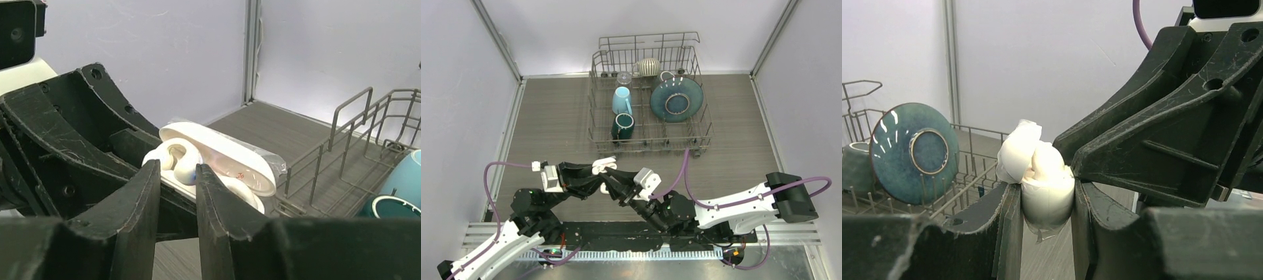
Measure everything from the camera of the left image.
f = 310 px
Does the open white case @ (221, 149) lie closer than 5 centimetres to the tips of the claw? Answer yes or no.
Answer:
yes
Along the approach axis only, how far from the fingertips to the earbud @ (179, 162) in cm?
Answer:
0.5 centimetres or so.
